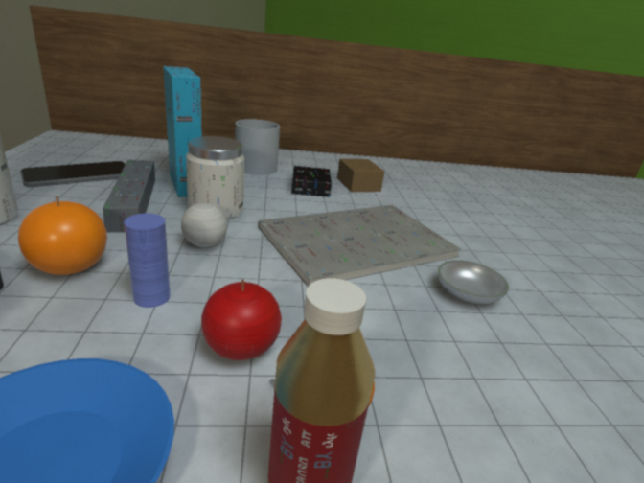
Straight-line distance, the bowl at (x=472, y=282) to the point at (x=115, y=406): 412 millimetres.
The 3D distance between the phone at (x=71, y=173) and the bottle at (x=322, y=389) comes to 666 millimetres.
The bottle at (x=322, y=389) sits 209 millimetres from the camera.
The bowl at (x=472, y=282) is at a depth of 533 millimetres.
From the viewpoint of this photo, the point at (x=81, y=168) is 728 millimetres away.
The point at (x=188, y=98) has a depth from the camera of 620 millimetres.
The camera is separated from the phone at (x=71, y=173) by 700 millimetres.
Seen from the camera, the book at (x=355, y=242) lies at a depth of 577 millimetres.
